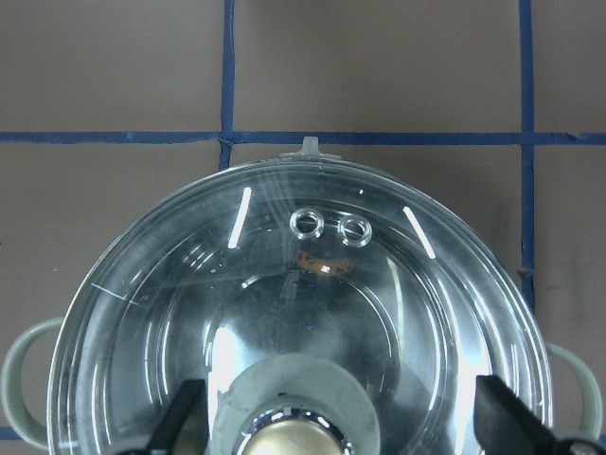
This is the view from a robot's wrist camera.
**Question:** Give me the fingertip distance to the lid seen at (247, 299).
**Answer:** 151 mm.

